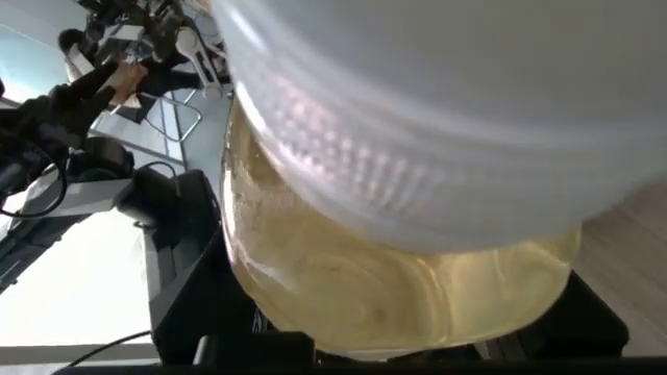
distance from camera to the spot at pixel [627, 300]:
26.6 centimeters.
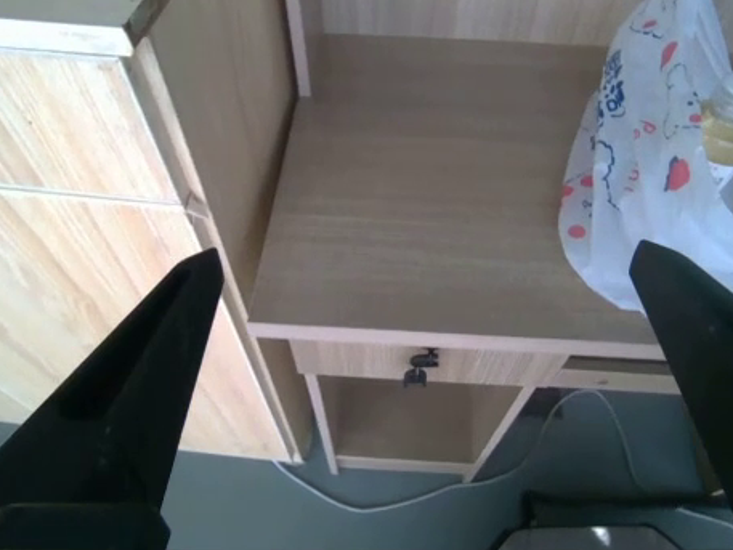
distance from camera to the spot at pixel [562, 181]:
57.5 centimeters.
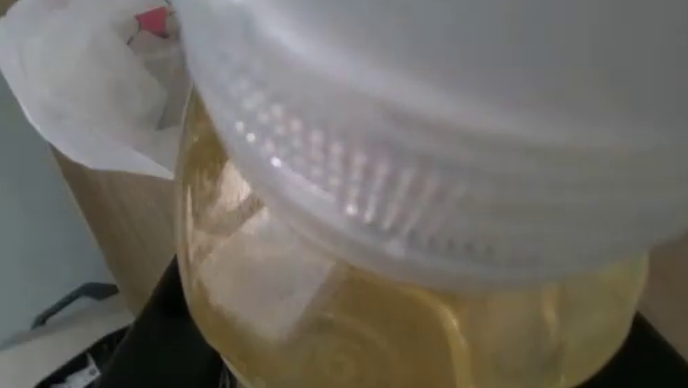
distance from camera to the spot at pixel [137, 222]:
38.4 centimeters.
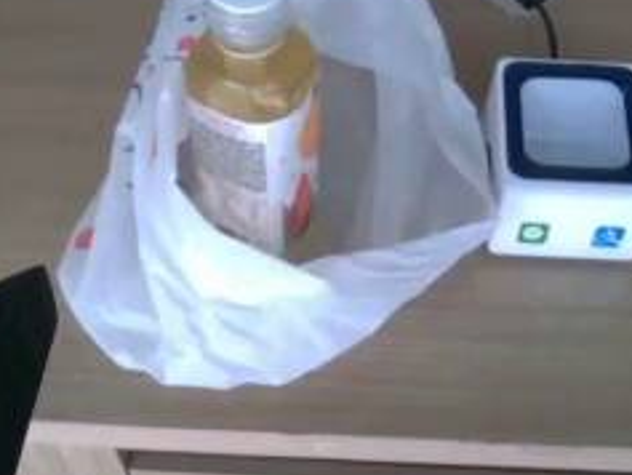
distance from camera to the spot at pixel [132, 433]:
45.4 centimeters.
